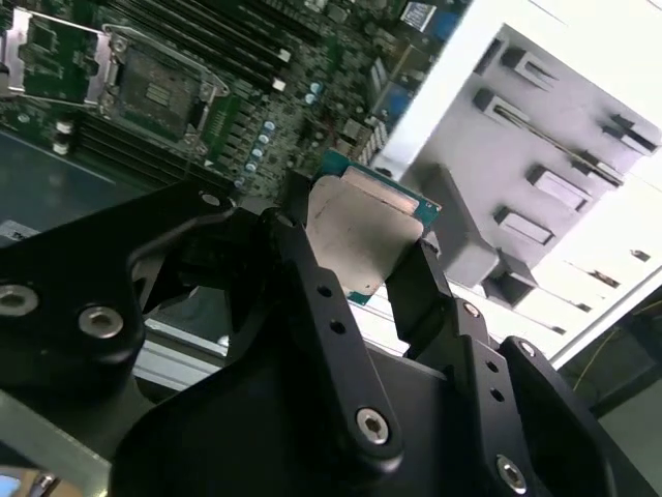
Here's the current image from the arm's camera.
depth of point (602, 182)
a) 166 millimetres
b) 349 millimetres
b) 349 millimetres
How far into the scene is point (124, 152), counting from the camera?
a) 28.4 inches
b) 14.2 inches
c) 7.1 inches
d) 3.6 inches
b) 14.2 inches
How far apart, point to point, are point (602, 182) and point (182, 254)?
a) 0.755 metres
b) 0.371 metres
b) 0.371 metres
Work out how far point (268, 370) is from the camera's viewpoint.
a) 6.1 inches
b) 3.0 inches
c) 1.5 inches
b) 3.0 inches
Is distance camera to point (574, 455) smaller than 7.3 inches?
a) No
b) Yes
b) Yes
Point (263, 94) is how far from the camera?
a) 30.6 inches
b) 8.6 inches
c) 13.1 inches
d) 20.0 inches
c) 13.1 inches
